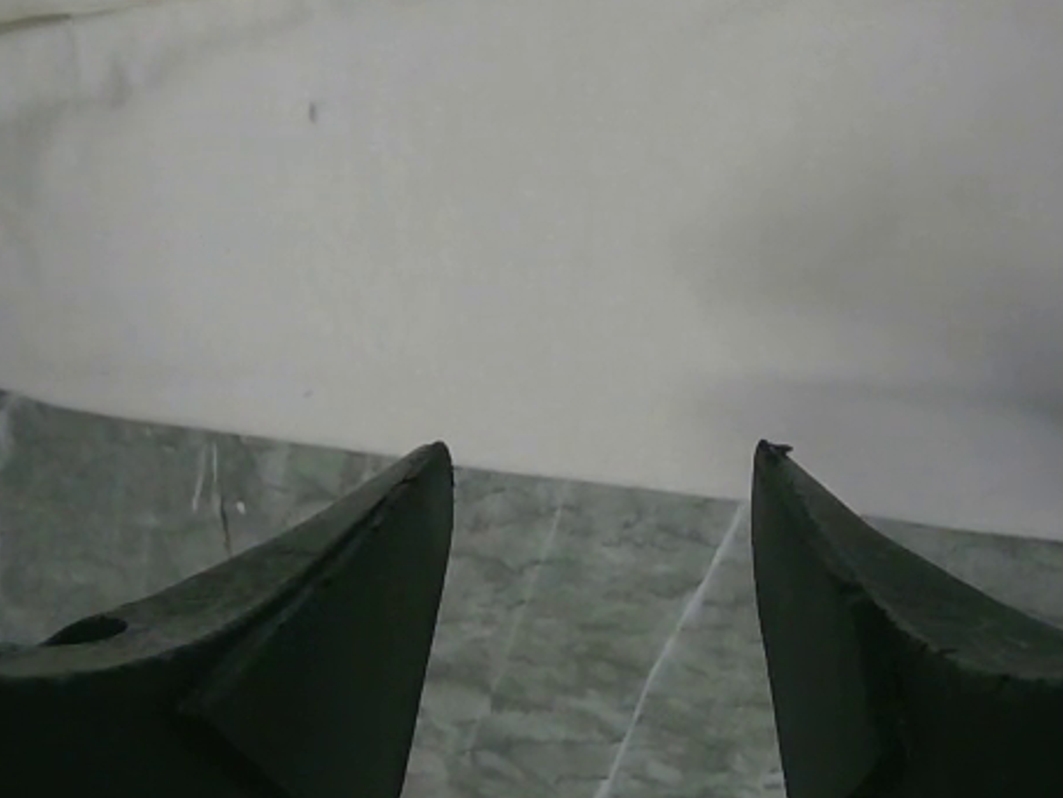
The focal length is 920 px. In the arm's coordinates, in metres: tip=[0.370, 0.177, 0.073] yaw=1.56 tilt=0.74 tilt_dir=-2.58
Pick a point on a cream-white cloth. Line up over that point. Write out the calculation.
Cream-white cloth: at (924, 164)
Going straight down, the gripper lands at: (723, 378)
Gap right in the image: about 0.039 m
Gap up in the image: about 0.046 m
Image right, in the arm's axes = (cos(yaw), sin(yaw)) = (cos(1.56), sin(1.56)) = (0.011, 1.000)
Image up, in the arm's axes = (-sin(yaw), cos(yaw)) = (-1.000, 0.011)
Move = gap right * image right + gap up * image up = 0.039 * (0.011, 1.000) + 0.046 * (-1.000, 0.011) = (-0.046, 0.040) m
New position = tip + move = (0.370, 0.177) + (-0.046, 0.040) = (0.324, 0.217) m
Length of the move = sqrt((-0.046)^2 + 0.040^2) = 0.061 m
Already lined up (within 0.02 m)? 0.061 >= 0.02, so no
